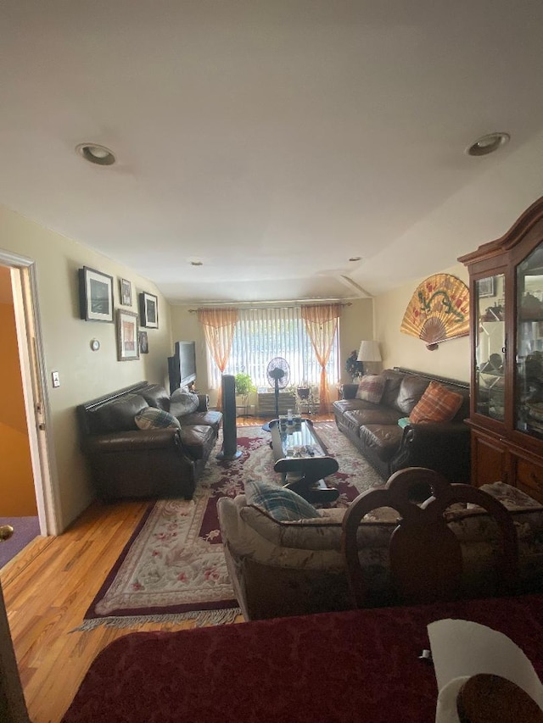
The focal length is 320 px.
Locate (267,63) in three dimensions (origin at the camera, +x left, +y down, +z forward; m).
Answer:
(0.01, -0.99, 1.06)

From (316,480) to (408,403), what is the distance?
1669mm

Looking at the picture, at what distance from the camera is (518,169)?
5.76 feet

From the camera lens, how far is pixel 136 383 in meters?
3.95

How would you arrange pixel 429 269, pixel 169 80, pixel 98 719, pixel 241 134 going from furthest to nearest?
pixel 429 269, pixel 241 134, pixel 169 80, pixel 98 719

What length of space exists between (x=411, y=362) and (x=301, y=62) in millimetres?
4152

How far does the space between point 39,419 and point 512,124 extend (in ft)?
10.7

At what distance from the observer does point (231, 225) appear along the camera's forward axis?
261cm

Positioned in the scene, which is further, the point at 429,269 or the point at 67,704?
the point at 429,269

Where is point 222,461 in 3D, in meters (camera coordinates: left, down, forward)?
(0.56, 1.16, 3.70)

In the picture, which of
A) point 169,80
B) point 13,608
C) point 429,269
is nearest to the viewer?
point 169,80

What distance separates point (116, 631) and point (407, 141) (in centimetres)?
279

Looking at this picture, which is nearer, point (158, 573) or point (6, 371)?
point (158, 573)

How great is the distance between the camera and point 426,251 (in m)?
3.32

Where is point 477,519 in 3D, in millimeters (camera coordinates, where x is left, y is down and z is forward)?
(-646, 496, 1006)

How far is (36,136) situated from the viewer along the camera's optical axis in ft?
4.50

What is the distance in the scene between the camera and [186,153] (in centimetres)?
156

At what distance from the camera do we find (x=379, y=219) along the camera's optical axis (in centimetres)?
262

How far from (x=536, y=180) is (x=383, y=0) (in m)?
1.48

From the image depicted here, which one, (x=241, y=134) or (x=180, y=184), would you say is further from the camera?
(x=180, y=184)

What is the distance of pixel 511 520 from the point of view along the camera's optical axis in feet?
2.98

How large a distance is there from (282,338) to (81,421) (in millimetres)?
3910

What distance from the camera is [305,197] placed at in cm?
213
